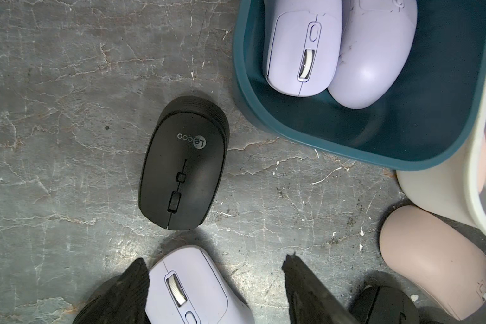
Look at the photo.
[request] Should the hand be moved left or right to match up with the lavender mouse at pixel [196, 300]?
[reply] left
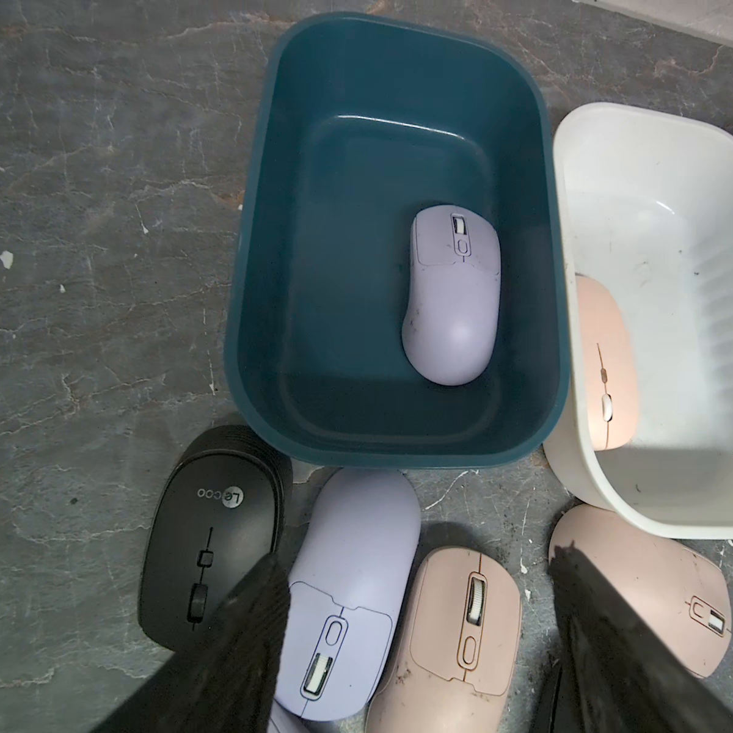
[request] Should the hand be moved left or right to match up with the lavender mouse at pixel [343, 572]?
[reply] left
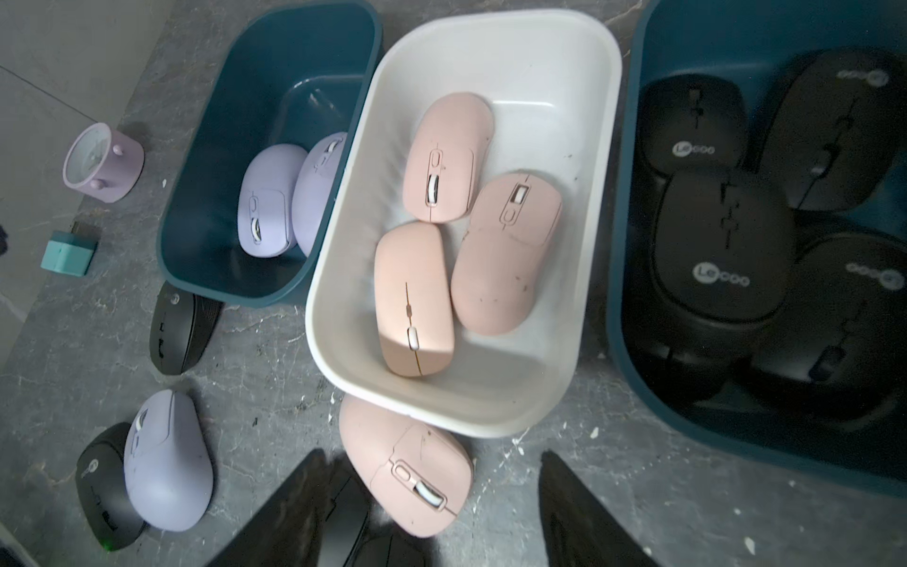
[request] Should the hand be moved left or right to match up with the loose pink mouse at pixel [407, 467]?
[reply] left
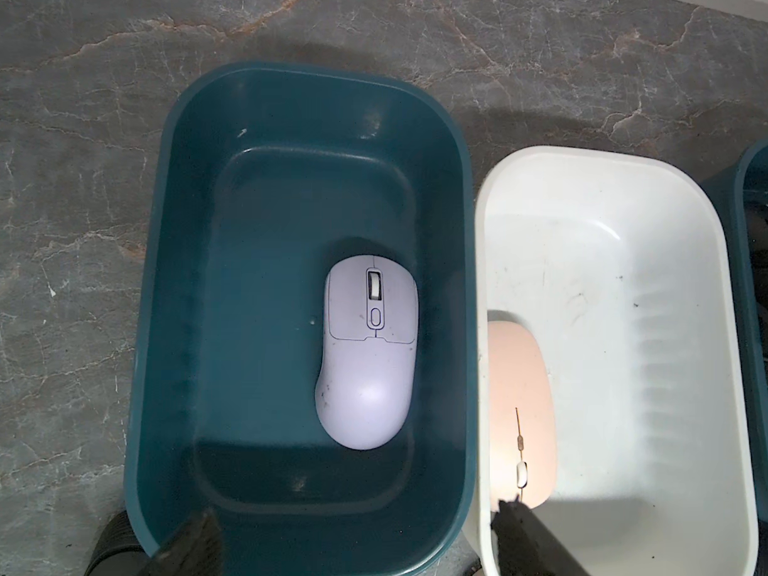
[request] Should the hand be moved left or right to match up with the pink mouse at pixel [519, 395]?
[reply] right
